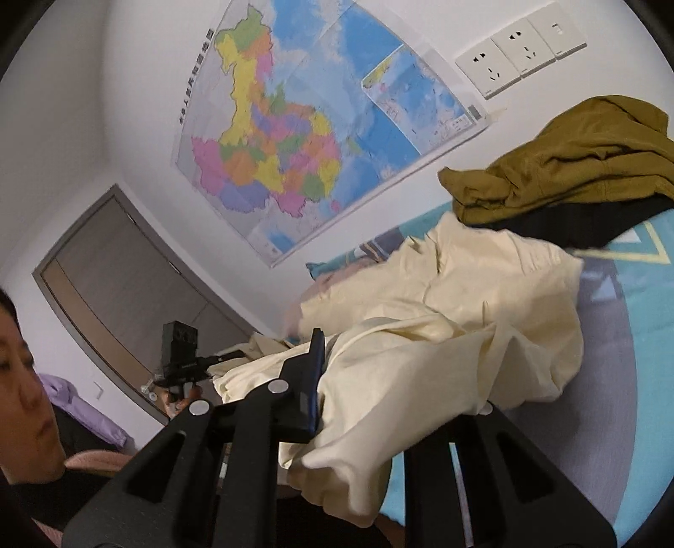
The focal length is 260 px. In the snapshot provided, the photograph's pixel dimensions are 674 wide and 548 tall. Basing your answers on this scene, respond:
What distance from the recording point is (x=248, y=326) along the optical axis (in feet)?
5.425

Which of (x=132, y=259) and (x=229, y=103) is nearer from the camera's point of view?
(x=229, y=103)

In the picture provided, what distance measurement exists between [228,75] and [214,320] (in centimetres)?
142.2

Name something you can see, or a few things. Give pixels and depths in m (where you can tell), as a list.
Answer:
- olive garment (568, 160)
- cream garment (463, 316)
- door (118, 286): 1.177 m

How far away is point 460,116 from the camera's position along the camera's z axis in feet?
1.225

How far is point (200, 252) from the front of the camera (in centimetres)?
135.0

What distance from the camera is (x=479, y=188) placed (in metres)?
0.368

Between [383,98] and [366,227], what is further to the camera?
[366,227]

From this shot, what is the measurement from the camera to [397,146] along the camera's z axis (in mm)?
484

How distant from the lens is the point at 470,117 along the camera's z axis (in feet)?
1.197

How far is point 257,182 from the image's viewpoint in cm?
74.6

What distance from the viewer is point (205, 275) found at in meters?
1.527

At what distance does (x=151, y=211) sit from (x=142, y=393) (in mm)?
1153

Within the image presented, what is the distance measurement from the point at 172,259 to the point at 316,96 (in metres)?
1.467

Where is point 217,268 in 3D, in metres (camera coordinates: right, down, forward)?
(-0.716, -0.042, 1.388)

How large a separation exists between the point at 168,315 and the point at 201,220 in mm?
713

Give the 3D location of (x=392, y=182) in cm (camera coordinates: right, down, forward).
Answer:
(11.9, -21.1, 55.5)

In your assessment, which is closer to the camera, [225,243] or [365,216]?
[365,216]
